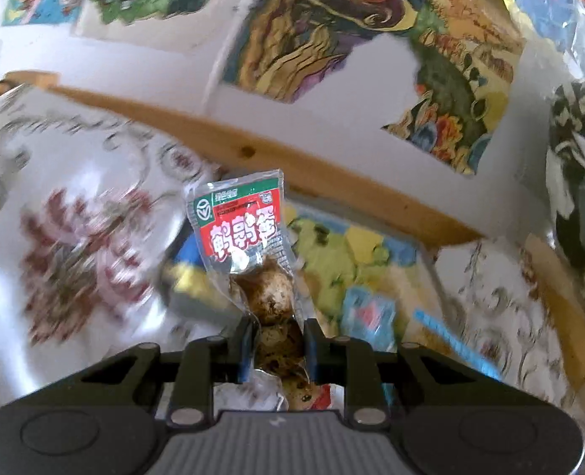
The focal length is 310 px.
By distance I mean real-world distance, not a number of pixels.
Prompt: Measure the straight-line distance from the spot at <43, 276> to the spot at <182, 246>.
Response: 148 mm

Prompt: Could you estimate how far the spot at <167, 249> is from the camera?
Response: 301 mm

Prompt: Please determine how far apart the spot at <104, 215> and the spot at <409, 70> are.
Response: 528 mm

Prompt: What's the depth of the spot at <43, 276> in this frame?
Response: 204 mm

